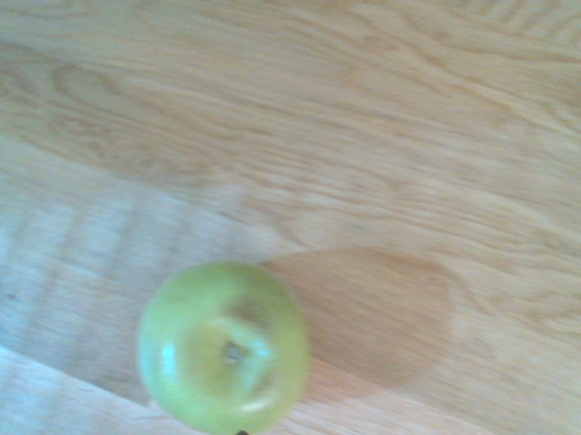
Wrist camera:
depth reading for the spot at pixel (195,242):
11.1 inches
measured distance the spot at pixel (4,57) to the spot at pixel (100,365):
6.8 inches
camera depth of the spot at pixel (26,393):
10.8 inches
